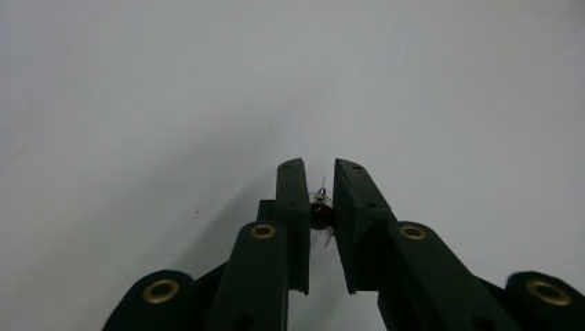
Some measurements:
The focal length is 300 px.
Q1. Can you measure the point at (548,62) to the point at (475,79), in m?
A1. It comes to 0.054 meters.

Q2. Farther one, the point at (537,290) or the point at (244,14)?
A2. The farther one is the point at (244,14).

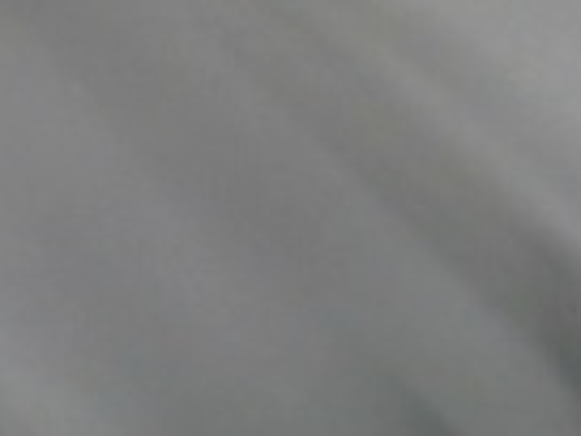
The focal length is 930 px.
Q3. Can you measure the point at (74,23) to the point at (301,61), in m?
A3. It comes to 0.039 meters.

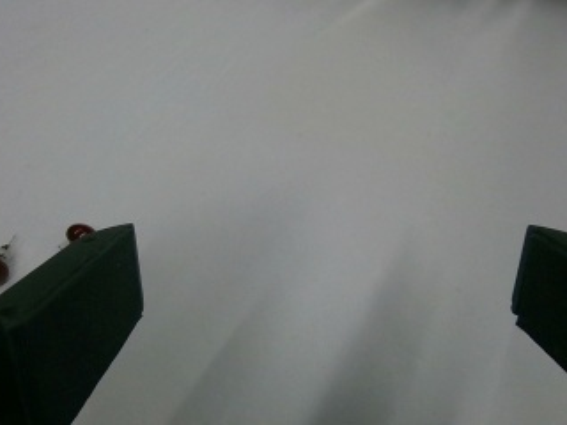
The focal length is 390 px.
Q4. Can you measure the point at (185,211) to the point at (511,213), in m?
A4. It comes to 0.149 meters.

